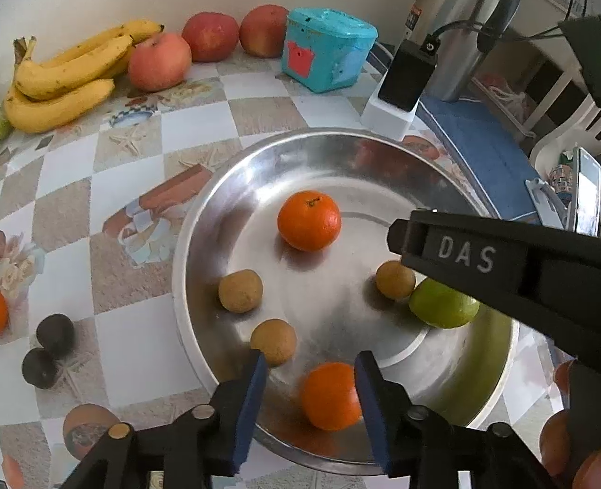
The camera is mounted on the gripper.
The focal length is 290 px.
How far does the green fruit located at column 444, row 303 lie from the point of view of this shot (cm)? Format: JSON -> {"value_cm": 16.4}
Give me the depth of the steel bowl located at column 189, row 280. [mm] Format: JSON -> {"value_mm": 145}
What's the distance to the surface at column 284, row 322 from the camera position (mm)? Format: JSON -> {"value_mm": 155}
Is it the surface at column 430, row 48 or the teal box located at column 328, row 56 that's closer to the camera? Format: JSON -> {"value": "surface at column 430, row 48"}
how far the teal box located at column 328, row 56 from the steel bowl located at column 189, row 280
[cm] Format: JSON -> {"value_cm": 25.3}
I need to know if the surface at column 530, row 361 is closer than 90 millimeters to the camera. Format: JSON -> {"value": false}
